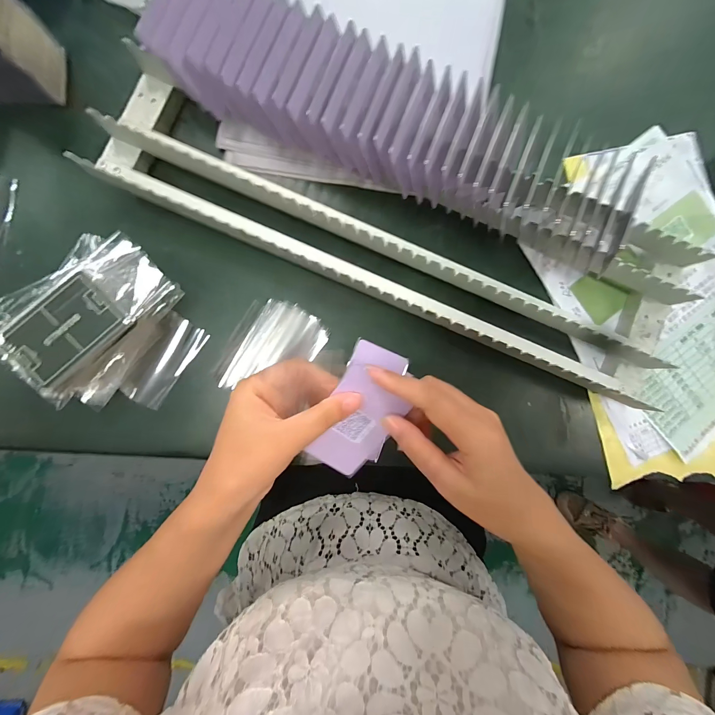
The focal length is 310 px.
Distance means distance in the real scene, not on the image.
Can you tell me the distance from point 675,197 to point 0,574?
1812 mm

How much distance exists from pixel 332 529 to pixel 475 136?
46.0 cm

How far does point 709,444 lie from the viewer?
32.0 cm

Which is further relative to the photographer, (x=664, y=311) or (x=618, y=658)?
(x=664, y=311)

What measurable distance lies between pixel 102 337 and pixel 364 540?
0.33m

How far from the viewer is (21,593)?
974 mm

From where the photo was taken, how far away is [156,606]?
0.23m

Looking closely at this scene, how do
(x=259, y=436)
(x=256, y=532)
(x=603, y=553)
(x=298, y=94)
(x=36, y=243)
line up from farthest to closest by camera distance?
(x=603, y=553), (x=256, y=532), (x=36, y=243), (x=298, y=94), (x=259, y=436)

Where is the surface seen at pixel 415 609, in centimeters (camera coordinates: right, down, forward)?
(4.4, 19.2, 23.5)

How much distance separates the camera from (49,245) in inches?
11.51

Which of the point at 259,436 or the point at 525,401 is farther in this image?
the point at 525,401

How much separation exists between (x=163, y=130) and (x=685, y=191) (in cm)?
54.3

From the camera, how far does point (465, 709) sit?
0.601 ft

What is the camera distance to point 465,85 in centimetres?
31.4

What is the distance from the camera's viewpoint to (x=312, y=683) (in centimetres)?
17.7

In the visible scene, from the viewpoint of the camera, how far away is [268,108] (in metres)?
0.24

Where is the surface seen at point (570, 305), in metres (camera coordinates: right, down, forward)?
(0.224, -0.054, 0.324)

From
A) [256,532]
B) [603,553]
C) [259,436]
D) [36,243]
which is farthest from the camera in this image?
[603,553]

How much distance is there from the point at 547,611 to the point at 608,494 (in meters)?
1.09

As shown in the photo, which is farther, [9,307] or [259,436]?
[9,307]

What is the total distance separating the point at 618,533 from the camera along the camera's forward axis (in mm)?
971

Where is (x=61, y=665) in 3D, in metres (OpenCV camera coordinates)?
(-0.224, 0.233, 0.233)

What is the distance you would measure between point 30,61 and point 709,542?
6.095 feet
